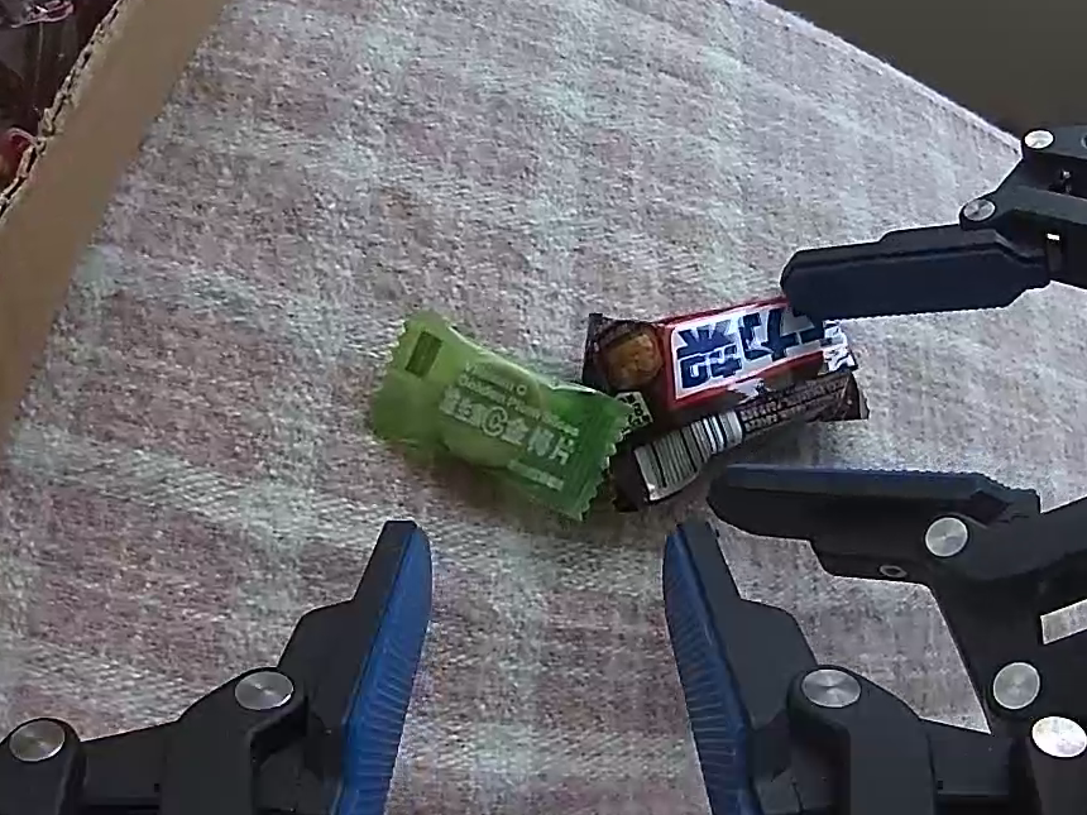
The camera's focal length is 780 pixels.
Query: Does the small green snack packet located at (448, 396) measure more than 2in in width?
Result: no
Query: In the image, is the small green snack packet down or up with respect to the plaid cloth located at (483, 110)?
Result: down
